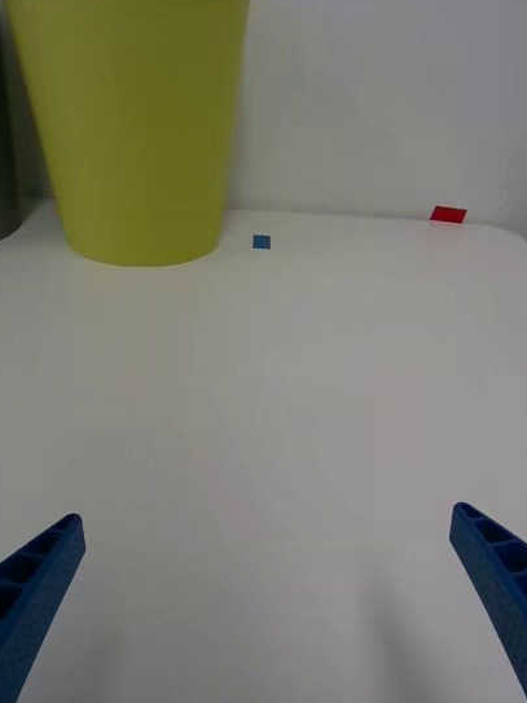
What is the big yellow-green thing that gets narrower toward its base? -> A bin or bucket
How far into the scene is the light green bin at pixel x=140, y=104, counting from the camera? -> Relative to the camera, the light green bin at pixel x=140, y=104 sits at a depth of 15.6 in.
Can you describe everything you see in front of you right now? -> I'm looking at a mostly empty white surface, with the tips of my two blue gripper fingers at the lower left and right. Toward the back stands a large yellow-green container, with part of a dark object at the left edge of the view. There is also a small blue square and a small red piece near the back edge, in front of a pale wall.
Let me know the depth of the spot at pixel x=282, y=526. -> The distance from the camera to the spot at pixel x=282, y=526 is 9.7 in.
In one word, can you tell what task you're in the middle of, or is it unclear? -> Unclear
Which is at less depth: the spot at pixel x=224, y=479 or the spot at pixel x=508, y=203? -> Out of the spot at pixel x=224, y=479 and the spot at pixel x=508, y=203, closest to the camera is the spot at pixel x=224, y=479.
